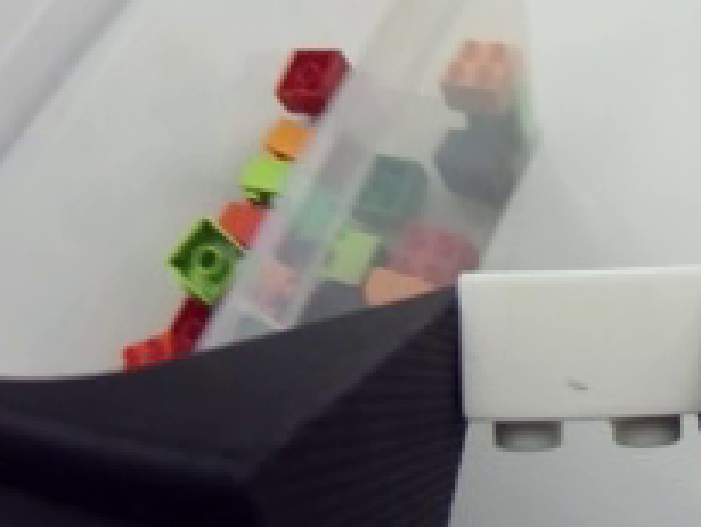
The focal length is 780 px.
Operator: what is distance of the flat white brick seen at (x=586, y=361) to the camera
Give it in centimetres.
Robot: 9.6
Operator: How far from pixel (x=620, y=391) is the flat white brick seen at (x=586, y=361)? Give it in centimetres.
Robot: 0.6
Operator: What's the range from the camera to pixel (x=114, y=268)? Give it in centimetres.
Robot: 37.3
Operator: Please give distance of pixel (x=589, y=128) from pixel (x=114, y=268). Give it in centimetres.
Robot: 25.2
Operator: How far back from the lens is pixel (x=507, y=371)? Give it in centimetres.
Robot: 10.0
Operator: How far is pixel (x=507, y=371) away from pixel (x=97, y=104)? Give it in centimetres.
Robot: 29.1
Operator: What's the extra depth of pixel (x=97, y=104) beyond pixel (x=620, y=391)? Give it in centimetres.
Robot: 24.6
